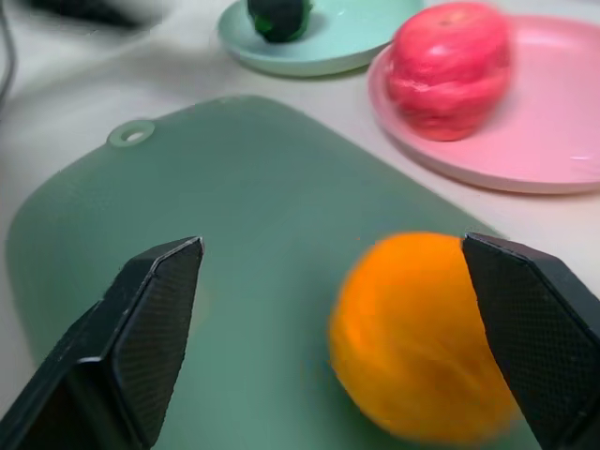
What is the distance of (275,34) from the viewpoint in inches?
13.61

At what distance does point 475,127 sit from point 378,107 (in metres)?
0.065

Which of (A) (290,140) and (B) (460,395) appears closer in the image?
(B) (460,395)

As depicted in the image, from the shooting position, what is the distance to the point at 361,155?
0.816ft

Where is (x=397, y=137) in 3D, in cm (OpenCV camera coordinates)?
(6.5, -5.6, 23.6)

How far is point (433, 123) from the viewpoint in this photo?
23.0cm

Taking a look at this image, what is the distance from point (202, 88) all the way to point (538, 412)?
1.100 ft

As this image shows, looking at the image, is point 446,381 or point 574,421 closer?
point 574,421

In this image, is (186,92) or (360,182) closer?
(360,182)

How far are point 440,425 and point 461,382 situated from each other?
15mm

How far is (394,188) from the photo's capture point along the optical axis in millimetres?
226

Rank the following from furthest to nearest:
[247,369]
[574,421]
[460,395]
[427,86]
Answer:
[427,86] > [247,369] > [460,395] > [574,421]

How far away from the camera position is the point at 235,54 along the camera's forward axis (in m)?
0.339

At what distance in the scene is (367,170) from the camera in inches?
9.39

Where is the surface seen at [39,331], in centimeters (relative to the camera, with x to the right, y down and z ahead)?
(-13.2, 5.5, 18.9)

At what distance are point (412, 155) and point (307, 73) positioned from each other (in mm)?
129

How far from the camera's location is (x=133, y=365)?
61 mm

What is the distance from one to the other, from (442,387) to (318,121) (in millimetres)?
214

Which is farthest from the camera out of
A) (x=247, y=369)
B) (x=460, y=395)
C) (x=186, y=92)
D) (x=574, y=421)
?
(x=186, y=92)

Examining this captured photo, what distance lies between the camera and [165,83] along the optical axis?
34.7cm

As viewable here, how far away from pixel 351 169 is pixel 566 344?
0.188m

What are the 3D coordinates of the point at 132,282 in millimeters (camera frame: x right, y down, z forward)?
(-30, 11, 69)

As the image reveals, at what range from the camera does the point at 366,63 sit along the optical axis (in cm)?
30.5
